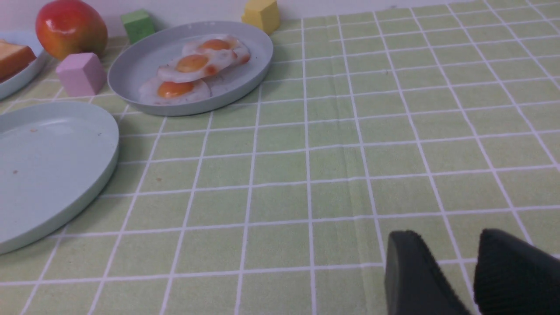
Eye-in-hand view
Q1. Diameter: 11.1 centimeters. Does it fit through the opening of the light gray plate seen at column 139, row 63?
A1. yes

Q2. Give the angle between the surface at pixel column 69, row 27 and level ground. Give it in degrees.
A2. 61

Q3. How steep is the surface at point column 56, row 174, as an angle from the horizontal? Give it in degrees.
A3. 1

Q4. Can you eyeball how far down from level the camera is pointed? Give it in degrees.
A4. 43

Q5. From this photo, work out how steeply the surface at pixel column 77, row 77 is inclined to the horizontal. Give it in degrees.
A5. 89

